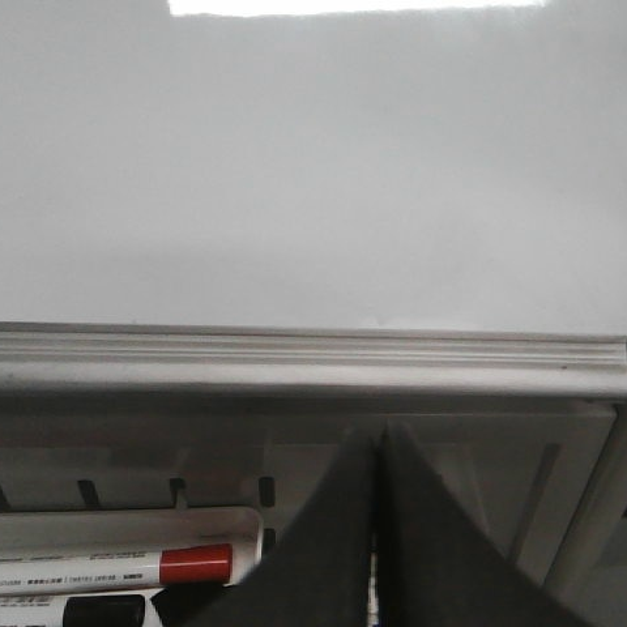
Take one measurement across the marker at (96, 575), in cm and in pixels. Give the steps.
Real span ~ 1.6 cm
Opposite edges: (95, 553), (97, 590)
Span in pixels = sqrt((97 - 95)**2 + (590 - 553)**2) = 37 px
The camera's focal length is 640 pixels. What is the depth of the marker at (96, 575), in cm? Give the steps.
Distance from the camera = focal length * real span / span in pixels = 640 * 1.6 / 37 = 27.7 cm
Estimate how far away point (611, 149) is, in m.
0.21
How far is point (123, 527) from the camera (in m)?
0.31
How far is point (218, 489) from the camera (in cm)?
30.6
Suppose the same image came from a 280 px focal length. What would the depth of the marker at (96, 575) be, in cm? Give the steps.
Distance from the camera = focal length * real span / span in pixels = 280 * 1.6 / 37 = 12.1 cm
